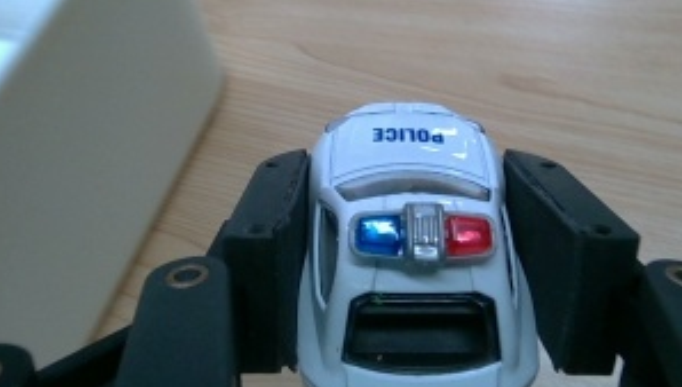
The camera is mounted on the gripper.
(1) Tell me which of the white toy police car at (410, 232) and the bin at (17, 104) is more distant from the lens.
Solution: the bin
(2) Is it the case that the surface at (344, 218) is closer to the camera than the surface at (376, 92)?
Solution: yes
(3) What's the range from the camera to the surface at (14, 337)?
Solution: around 13.6 cm
(4) How far into the scene is the table at (621, 35), counting from the camera?
Solution: around 19.9 cm
(5) camera to the surface at (358, 383) distance pls
Solution: around 6.8 cm
(6) Camera distance of the surface at (49, 177)?
Solution: around 13.0 cm
(7) Can you measure the white toy police car at (410, 232) to the table at (621, 35)?
Solution: around 18.2 cm
